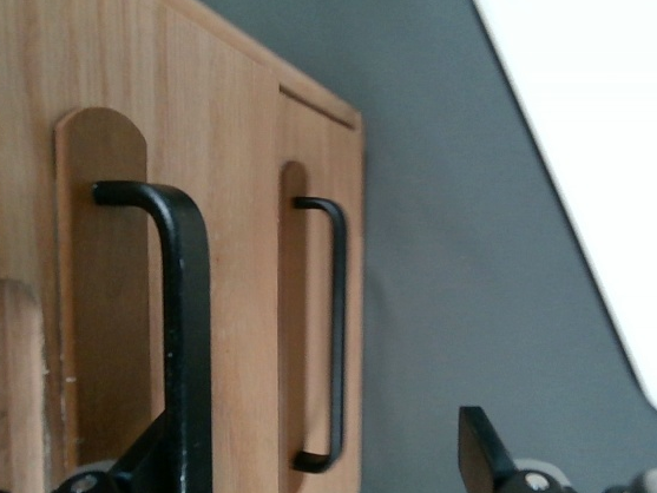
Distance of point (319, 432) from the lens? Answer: 30.5cm
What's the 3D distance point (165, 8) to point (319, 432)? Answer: 25.8cm
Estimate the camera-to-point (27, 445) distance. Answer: 13.3cm
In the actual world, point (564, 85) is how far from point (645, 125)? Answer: 6.3cm
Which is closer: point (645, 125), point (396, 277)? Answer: point (645, 125)
